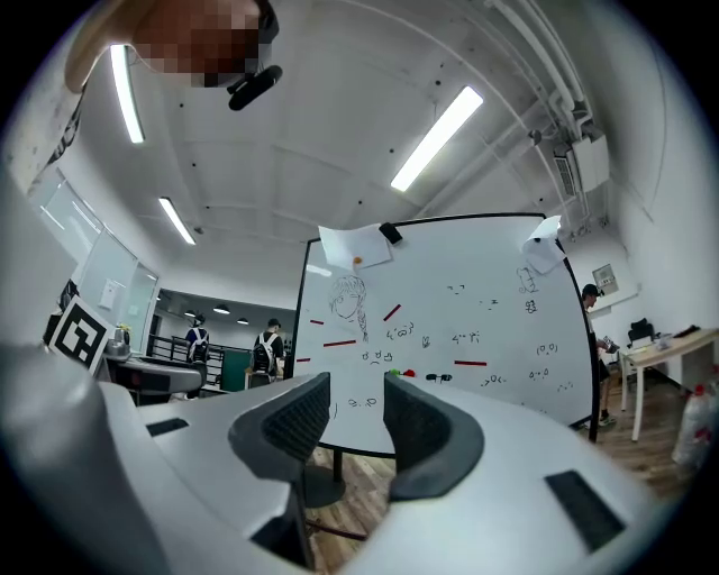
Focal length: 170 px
<question>Say which is more distant from the camera: the spot at pixel (266, 310) or the spot at pixel (399, 427).</question>
<answer>the spot at pixel (266, 310)</answer>
<question>What's the camera depth reading for the spot at pixel (334, 215)? A rough figure will do.</question>
<answer>318 cm</answer>
<question>Seen from the camera, which is farther off, the spot at pixel (272, 289) or the spot at pixel (300, 228)?</question>
<answer>the spot at pixel (272, 289)</answer>
<question>So which is further, the spot at pixel (404, 259) or the spot at pixel (472, 152)?</question>
<answer>the spot at pixel (472, 152)</answer>
<question>What is the direct line distance between the spot at pixel (334, 215) and the spot at pixel (399, 427)? A rough figure will do.</question>
<answer>349 cm</answer>
